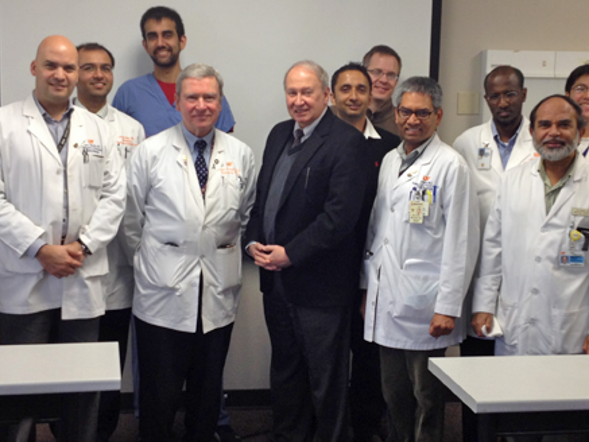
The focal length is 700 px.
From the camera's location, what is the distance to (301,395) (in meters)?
3.02

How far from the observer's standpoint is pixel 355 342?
3.32 metres

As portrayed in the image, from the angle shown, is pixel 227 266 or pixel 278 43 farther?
pixel 278 43

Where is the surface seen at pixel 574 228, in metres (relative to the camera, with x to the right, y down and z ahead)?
(1.02, 0.03, 2.54)

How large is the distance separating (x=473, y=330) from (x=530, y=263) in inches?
16.7

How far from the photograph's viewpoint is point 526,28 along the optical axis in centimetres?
405

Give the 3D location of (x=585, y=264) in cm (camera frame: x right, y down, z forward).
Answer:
(106, 16, 255)

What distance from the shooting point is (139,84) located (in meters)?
3.49

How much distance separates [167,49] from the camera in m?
3.35

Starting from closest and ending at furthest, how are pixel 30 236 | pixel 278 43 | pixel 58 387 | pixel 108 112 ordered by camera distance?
1. pixel 58 387
2. pixel 30 236
3. pixel 108 112
4. pixel 278 43

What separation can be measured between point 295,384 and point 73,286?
1.01 metres

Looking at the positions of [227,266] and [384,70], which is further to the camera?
[384,70]

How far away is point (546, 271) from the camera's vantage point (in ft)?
8.42

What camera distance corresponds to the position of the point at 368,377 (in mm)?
3360

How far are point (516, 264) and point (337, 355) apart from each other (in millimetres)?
801

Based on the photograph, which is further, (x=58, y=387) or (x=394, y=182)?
(x=394, y=182)

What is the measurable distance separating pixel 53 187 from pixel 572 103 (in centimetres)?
198

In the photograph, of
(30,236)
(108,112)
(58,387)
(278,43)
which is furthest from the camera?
(278,43)

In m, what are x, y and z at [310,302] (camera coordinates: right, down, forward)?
(0.06, 0.33, 2.81)

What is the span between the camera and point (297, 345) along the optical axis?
2.95 metres

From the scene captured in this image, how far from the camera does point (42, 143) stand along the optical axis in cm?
270

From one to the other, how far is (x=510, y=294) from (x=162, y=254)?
1.36 metres

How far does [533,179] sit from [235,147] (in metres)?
1.21
